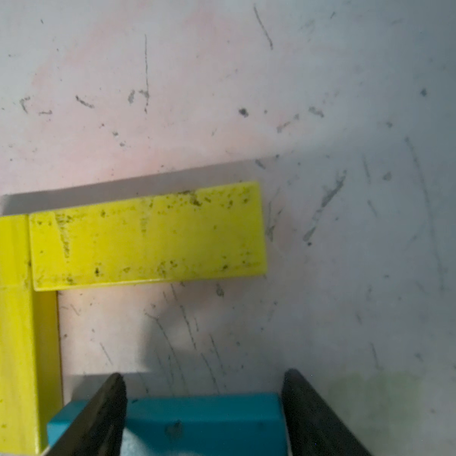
[INFO] finger-to-teal block gap: 1.3 cm
